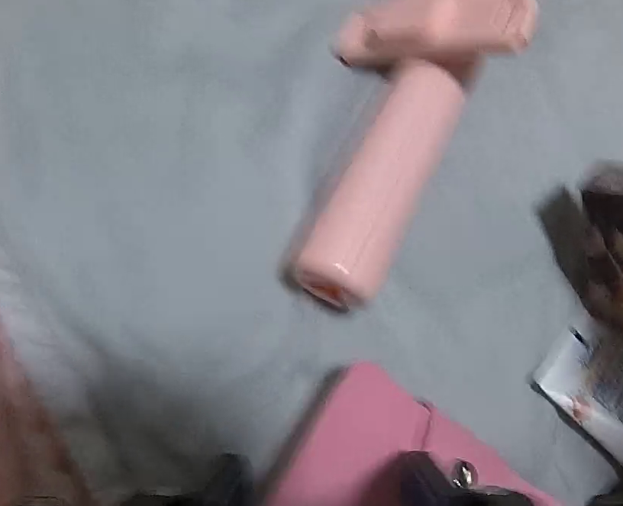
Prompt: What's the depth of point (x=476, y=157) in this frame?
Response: Roughly 213mm.

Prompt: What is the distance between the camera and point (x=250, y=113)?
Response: Roughly 199mm.

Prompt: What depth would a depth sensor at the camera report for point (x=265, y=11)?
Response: Roughly 213mm.

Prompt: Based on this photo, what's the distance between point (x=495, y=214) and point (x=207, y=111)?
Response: Roughly 113mm.

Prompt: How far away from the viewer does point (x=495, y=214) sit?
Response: Roughly 208mm.

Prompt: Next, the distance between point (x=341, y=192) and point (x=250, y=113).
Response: Roughly 51mm.

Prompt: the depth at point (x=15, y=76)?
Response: Roughly 186mm.

